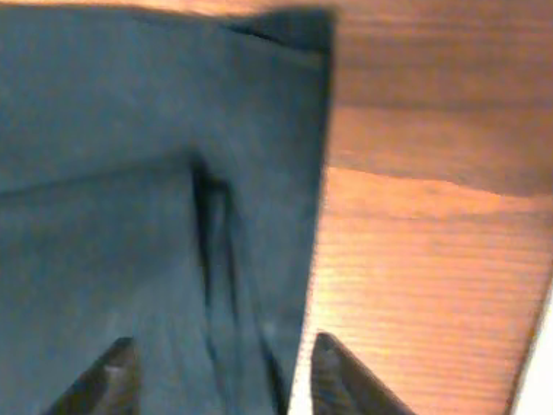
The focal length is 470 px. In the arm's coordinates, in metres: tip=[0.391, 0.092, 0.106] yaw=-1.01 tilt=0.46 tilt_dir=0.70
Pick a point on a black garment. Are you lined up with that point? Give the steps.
Black garment: at (40, 165)
Spot straight below the gripper: (240, 285)
Offset right in the image ≈ -0.091 m
Offset up in the image ≈ 0.054 m
Image right, in the arm's axes = (cos(yaw), sin(yaw)) = (cos(-1.01), sin(-1.01)) = (0.532, -0.847)
Image up, in the arm's axes = (-sin(yaw), cos(yaw)) = (0.847, 0.532)
Move = offset right · image right + offset up · image up = -0.091 · (0.532, -0.847) + 0.054 · (0.847, 0.532) = (-0.003, 0.106) m
New position = tip + move = (0.391, 0.092) + (-0.003, 0.106) = (0.388, 0.198) m
Length of the move = √((-0.003)² + 0.106²) = 0.106 m
Lined up (within 0.02 m)? 0.106 ≥ 0.02, so no
